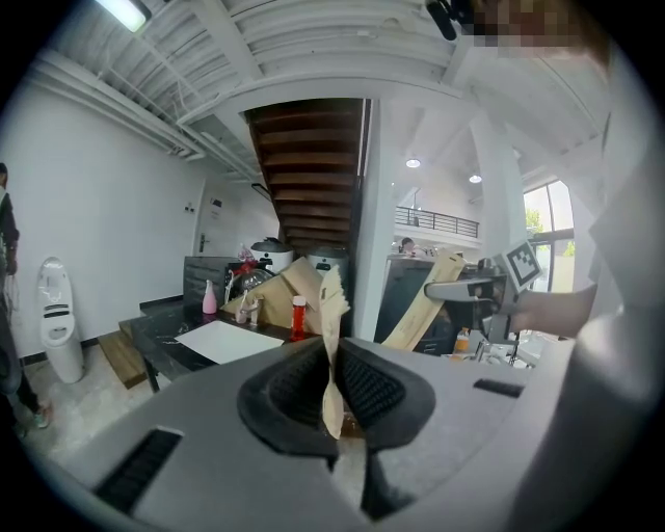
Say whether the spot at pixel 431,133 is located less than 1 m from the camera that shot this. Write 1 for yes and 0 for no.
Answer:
0
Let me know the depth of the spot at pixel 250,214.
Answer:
3.69 m
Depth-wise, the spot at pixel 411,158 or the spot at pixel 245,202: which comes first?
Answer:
the spot at pixel 411,158
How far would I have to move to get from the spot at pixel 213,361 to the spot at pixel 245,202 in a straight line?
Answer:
3.91 m
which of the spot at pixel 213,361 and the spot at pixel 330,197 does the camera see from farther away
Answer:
the spot at pixel 330,197
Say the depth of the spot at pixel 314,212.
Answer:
2.46 m
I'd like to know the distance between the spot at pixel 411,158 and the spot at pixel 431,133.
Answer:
0.60 m
